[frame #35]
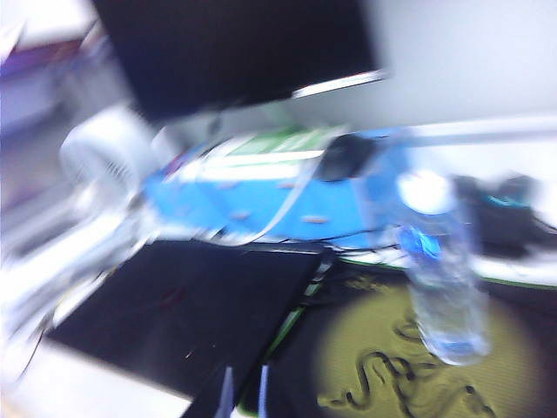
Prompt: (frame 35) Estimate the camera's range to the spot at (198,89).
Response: 28.7 inches

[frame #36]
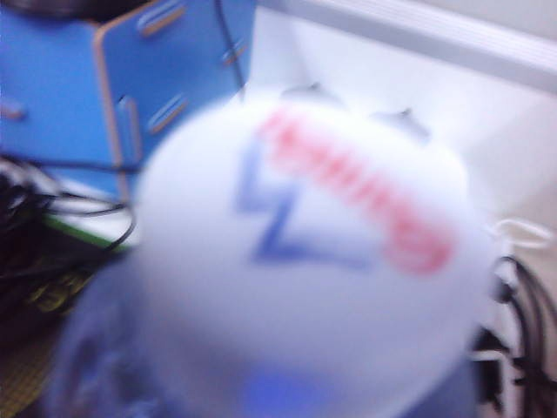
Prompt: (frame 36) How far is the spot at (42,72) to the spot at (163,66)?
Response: 2.6 inches

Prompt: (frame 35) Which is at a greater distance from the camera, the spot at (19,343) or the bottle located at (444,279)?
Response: the spot at (19,343)

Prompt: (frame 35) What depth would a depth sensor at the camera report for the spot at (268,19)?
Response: 22.6 inches

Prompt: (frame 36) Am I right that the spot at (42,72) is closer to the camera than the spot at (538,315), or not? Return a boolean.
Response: true

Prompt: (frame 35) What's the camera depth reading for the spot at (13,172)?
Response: 38.3 inches

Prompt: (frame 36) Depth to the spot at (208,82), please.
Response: 12.0 inches

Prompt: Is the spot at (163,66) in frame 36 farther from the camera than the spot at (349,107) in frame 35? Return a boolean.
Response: false

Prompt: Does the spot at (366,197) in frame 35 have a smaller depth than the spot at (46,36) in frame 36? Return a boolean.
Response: false

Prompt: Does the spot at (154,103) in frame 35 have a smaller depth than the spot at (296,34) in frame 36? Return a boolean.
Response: false

